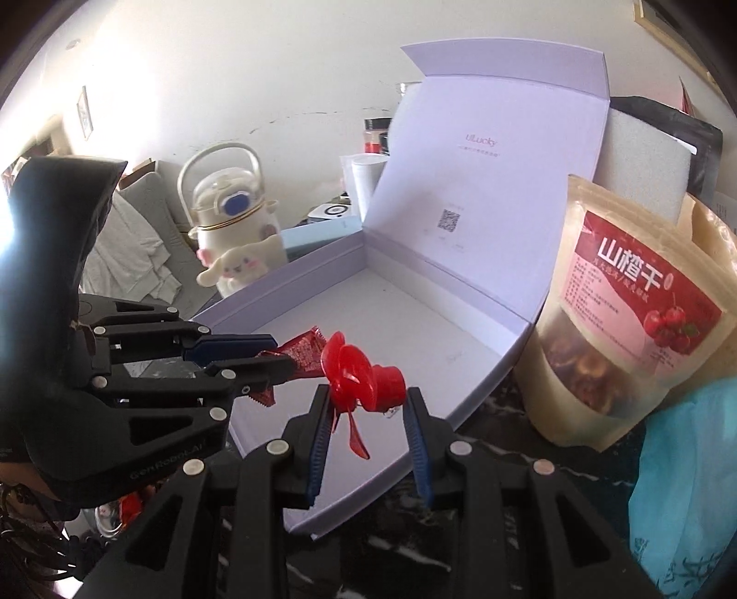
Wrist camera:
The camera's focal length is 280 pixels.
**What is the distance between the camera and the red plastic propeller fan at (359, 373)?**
0.105 meters

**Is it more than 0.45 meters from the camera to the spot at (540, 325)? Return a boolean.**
False

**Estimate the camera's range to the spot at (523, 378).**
0.205 meters

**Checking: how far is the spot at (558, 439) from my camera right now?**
0.167 meters

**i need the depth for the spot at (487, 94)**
0.192 meters

